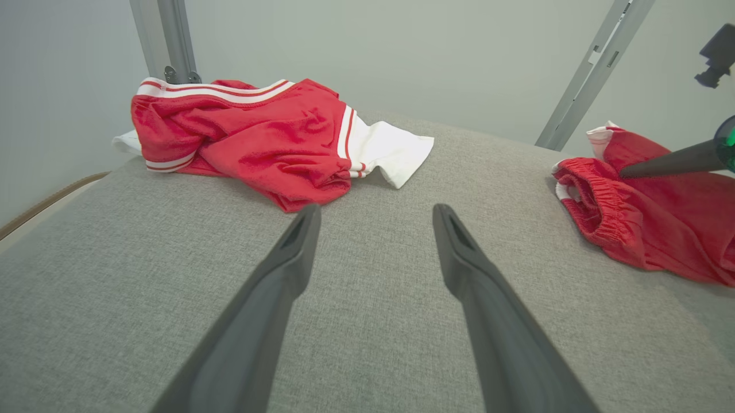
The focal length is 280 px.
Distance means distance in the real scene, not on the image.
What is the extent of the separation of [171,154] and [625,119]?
0.928 meters

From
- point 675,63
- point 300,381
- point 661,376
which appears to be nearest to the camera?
point 300,381

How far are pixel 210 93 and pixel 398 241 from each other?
0.228 meters

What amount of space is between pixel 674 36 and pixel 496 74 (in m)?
0.367

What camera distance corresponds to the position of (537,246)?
243mm

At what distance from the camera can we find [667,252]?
0.230 metres

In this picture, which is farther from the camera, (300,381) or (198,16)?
(198,16)

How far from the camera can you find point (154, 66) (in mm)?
654

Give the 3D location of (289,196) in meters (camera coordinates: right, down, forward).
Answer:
(-0.062, -0.001, 0.223)

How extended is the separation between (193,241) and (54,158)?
1.714 ft

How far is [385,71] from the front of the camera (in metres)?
0.702

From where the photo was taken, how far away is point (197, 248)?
0.657ft

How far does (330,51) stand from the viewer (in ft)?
2.274

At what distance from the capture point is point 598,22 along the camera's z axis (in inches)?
22.37

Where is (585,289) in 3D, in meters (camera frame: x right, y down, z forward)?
(0.172, 0.073, 0.215)

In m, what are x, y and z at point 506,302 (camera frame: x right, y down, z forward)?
(0.033, 0.025, 0.066)

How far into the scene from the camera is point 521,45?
0.618 metres

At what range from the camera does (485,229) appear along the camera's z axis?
24.9cm

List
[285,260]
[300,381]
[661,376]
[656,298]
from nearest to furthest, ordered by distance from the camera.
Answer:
1. [285,260]
2. [300,381]
3. [661,376]
4. [656,298]

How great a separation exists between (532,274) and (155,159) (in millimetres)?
327

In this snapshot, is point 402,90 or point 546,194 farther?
point 402,90

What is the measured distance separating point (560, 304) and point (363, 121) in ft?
0.931
